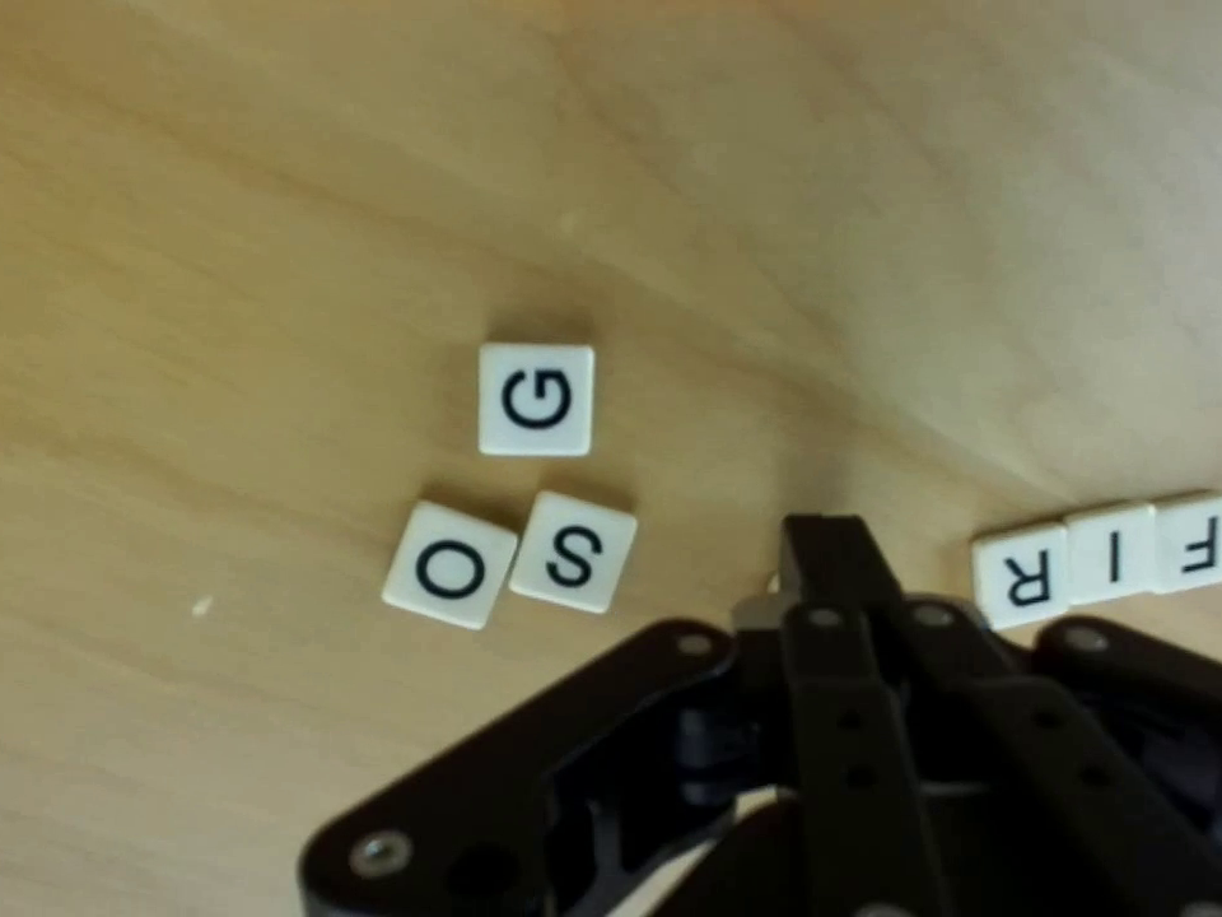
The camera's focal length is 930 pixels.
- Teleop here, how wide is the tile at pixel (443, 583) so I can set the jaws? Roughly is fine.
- Around 18mm across.
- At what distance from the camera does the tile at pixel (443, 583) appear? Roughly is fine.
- Estimated at 160mm.
